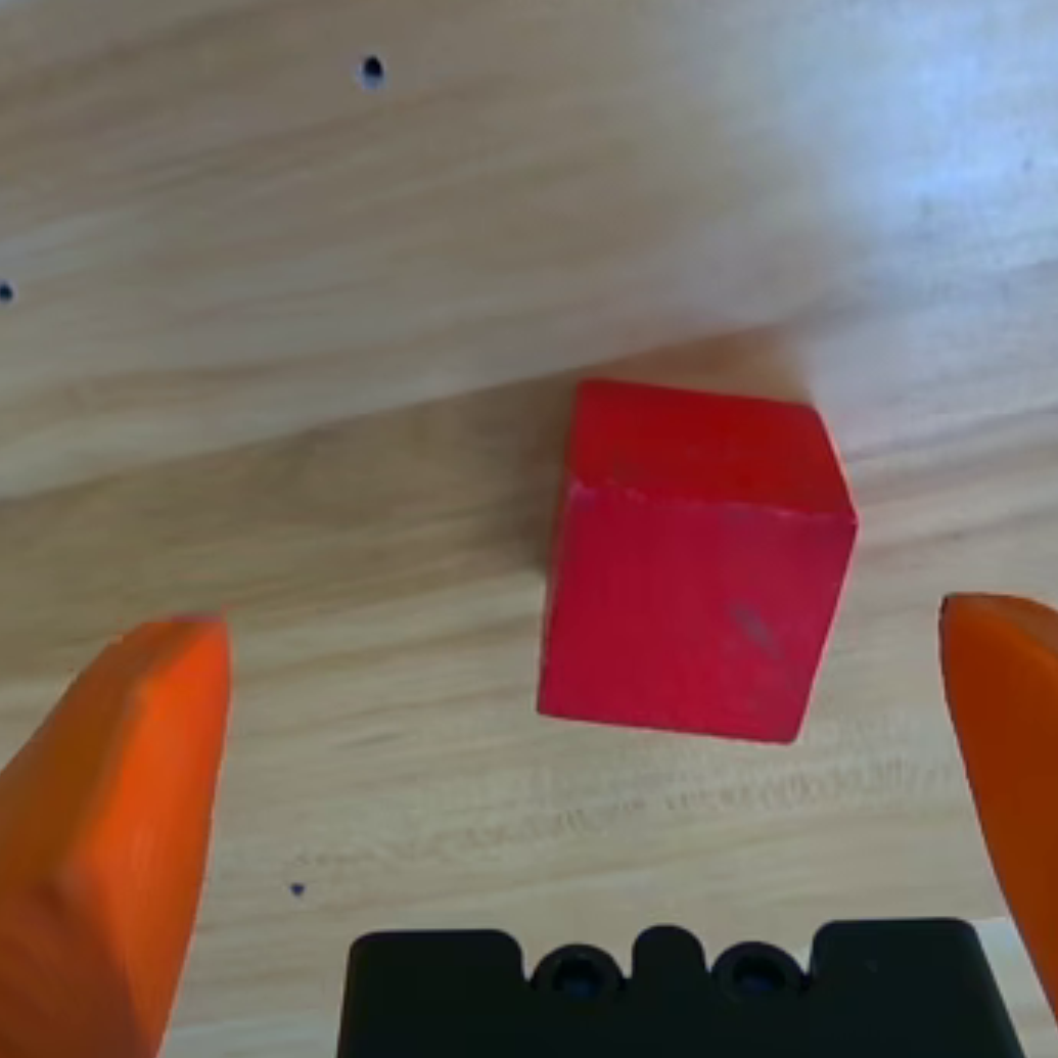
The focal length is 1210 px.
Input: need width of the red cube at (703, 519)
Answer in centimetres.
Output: Around 4.0 cm across.
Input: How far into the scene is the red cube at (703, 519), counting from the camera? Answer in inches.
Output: I'd say 6.5 in.
